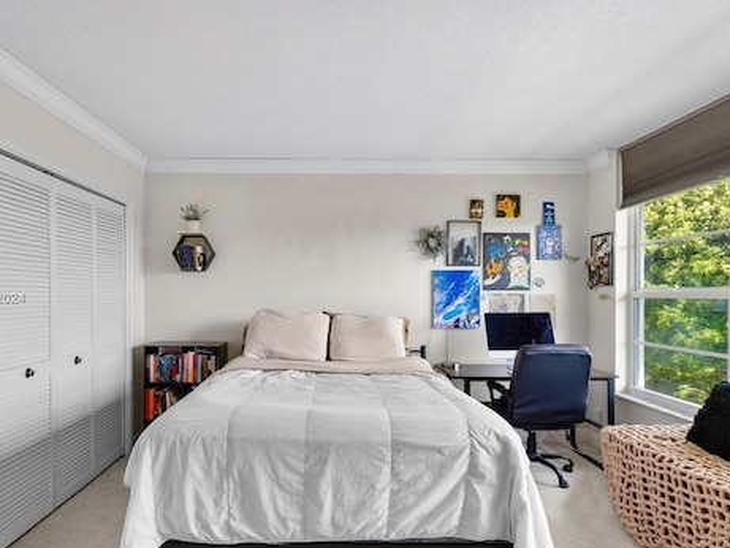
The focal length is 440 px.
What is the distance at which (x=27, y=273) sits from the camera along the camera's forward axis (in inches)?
86.6

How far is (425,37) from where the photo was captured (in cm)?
201

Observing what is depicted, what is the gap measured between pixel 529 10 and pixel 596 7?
0.26 metres

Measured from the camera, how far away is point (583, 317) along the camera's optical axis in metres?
3.95

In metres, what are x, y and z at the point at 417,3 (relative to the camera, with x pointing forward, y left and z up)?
(1.79, -0.19, 1.04)

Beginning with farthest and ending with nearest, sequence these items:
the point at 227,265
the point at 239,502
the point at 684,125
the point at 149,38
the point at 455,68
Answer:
the point at 227,265 → the point at 684,125 → the point at 455,68 → the point at 149,38 → the point at 239,502

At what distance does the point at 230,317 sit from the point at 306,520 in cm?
236

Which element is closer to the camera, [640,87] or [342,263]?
[640,87]

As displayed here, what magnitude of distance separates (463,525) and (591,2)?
2.08m

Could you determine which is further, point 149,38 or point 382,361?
point 382,361

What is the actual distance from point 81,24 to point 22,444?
2047 millimetres

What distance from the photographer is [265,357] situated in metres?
3.18

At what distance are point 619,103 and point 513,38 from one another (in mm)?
1150

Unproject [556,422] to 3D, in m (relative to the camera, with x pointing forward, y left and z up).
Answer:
(2.90, -1.23, -0.97)

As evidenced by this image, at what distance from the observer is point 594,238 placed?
388cm

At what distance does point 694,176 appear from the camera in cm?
298

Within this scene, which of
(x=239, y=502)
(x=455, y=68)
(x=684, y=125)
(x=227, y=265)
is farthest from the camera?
(x=227, y=265)

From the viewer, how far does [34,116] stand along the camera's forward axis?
2287 mm

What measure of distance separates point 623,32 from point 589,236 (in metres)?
2.21

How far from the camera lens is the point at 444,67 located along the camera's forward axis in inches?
89.9

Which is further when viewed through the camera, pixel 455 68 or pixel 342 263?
pixel 342 263

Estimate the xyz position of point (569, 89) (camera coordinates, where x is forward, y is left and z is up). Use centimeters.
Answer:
(260, -112, 101)

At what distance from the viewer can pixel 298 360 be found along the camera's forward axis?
10.2ft
